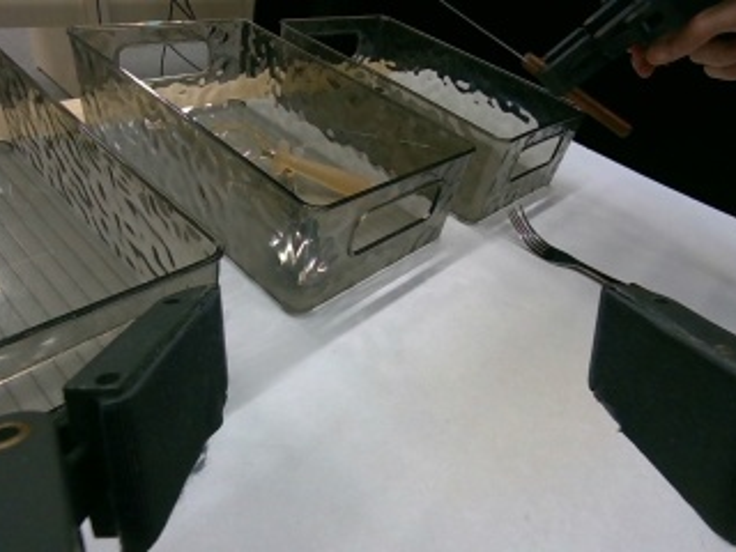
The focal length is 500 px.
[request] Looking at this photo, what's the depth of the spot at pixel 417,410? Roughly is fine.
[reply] about 0.26 metres
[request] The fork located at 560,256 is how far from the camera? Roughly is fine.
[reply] about 0.39 metres
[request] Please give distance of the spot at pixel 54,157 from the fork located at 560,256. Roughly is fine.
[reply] about 0.36 metres
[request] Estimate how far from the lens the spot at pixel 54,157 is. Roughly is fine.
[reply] about 0.30 metres
